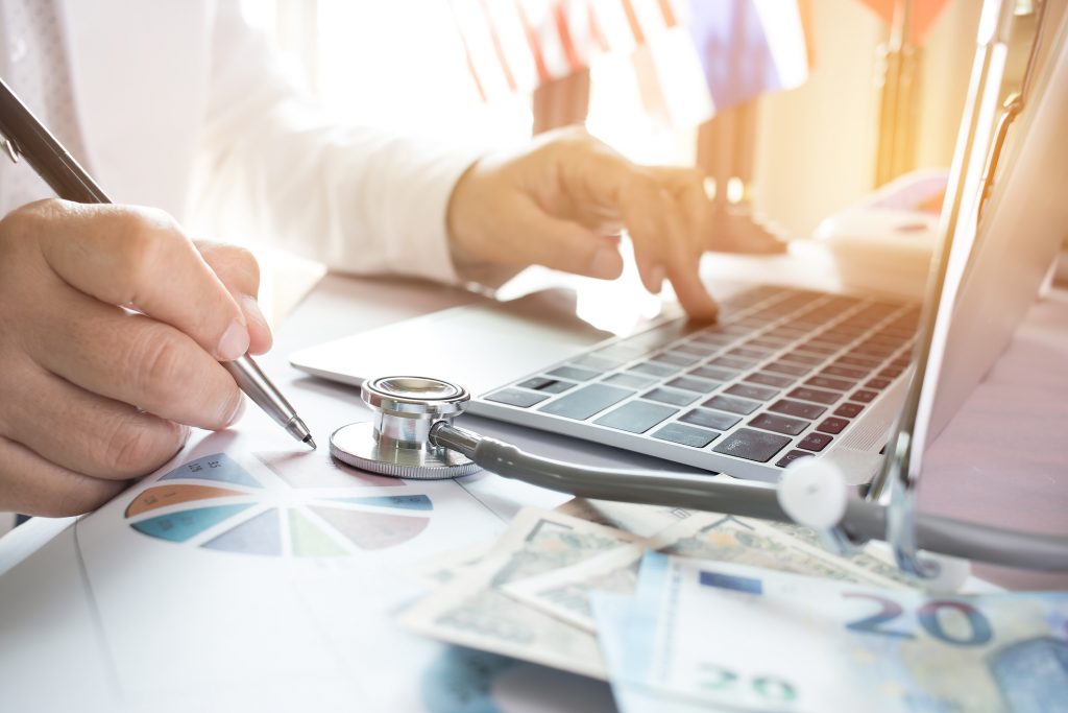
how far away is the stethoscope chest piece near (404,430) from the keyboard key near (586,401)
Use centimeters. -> About 8.0 cm, straight-line.
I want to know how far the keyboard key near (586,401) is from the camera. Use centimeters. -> I'd say 45.5 cm.
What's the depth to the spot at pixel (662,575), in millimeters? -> Close to 330 mm.
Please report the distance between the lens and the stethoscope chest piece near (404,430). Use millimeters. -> It's roughly 400 mm from the lens.
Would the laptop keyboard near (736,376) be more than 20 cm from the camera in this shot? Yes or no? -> yes
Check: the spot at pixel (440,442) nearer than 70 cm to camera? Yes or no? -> yes
